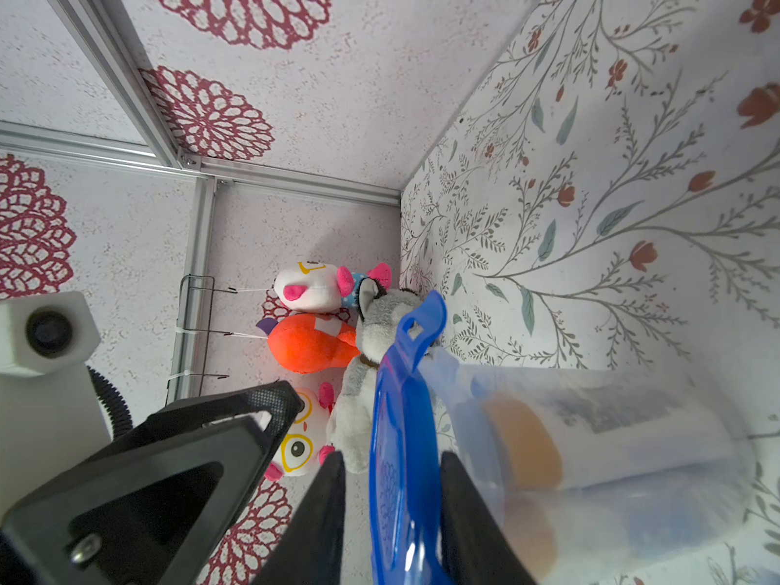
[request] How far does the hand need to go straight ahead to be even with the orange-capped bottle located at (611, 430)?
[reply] 0.025 m
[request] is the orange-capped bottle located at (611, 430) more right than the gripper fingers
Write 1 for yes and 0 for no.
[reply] 1
